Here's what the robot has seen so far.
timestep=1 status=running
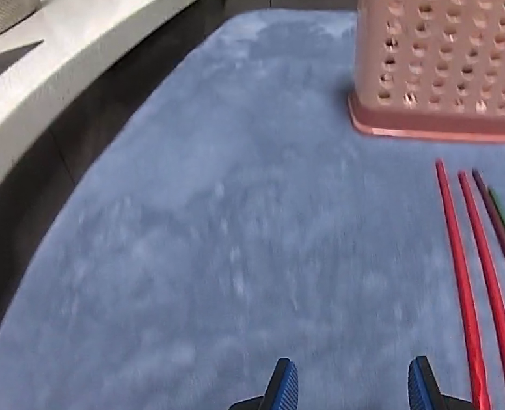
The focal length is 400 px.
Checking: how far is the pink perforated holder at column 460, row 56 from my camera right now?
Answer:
Roughly 9.4 inches.
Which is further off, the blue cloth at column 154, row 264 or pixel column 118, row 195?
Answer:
Pixel column 118, row 195.
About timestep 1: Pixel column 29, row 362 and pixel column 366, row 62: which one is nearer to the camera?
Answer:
Pixel column 29, row 362.
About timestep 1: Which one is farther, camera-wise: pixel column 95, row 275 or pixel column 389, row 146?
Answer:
Pixel column 389, row 146.
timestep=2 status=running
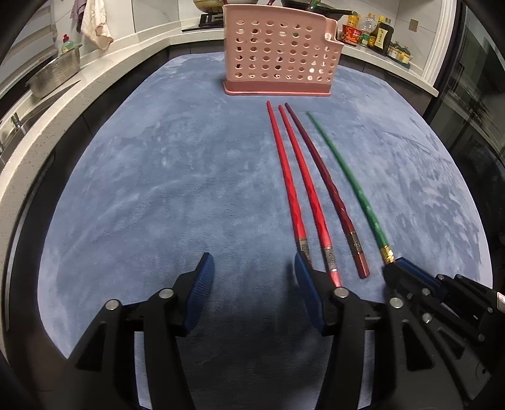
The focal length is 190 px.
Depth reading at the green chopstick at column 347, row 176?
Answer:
Roughly 7.3 inches.
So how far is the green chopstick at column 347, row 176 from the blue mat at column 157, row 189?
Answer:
Roughly 7.5 inches.
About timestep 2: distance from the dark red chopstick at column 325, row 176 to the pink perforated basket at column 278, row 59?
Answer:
Roughly 7.5 inches.
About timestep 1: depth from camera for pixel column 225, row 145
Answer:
Roughly 12.2 inches.
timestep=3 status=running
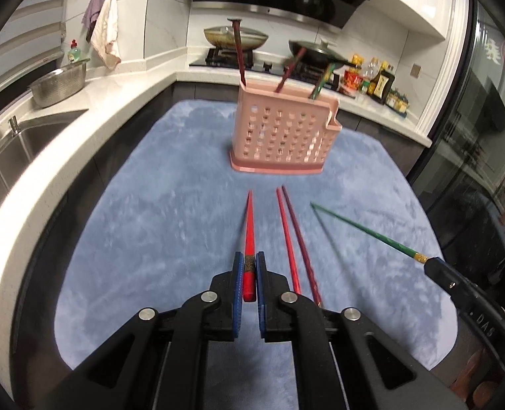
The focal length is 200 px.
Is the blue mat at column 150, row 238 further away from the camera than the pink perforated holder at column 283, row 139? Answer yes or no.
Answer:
No.
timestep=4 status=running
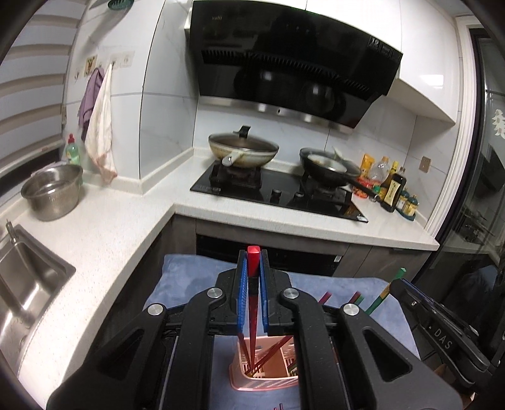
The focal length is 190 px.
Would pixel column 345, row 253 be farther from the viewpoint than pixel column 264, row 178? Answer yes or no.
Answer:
No.
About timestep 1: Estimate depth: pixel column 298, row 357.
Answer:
Roughly 7.2 inches.
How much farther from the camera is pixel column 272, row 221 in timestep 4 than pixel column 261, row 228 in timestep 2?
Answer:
19.3 inches.
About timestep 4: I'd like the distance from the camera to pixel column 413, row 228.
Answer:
Roughly 31.5 inches.
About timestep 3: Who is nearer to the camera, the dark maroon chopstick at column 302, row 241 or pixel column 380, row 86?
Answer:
The dark maroon chopstick at column 302, row 241.
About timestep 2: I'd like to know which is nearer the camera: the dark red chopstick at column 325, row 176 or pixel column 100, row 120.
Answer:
The dark red chopstick at column 325, row 176.
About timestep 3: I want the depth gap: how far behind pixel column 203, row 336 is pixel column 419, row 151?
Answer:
Roughly 30.8 inches.
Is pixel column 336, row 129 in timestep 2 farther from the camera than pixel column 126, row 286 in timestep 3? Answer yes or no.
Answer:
Yes.
